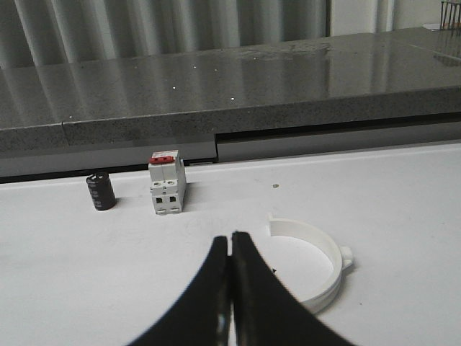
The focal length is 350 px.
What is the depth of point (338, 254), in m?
0.343
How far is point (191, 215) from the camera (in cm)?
45.9
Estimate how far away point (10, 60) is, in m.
1.030
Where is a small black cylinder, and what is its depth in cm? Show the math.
Pixel: (99, 187)
Endpoints: (95, 173), (107, 209)
Apparent span = sqrt((107 - 95)^2 + (209 - 173)^2) = 38 px
Real span: about 5.2 cm
Distance from the camera = focal length * real span / apparent span = 350 * 5.2 / 38 = 47.9 cm
